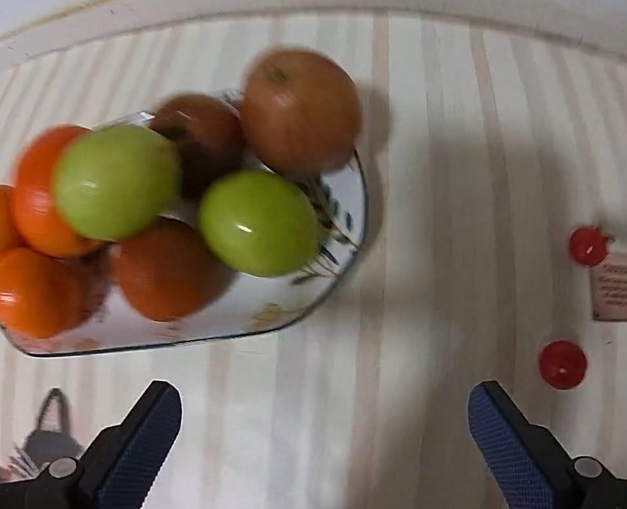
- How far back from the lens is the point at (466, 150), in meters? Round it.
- 0.25 m
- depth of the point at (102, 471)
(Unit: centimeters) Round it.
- 7 cm
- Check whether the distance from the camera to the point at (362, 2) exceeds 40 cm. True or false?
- false
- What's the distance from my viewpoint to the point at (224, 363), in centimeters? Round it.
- 22 cm
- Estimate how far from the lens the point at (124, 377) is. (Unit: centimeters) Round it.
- 22 cm
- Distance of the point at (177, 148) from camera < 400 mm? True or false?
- true
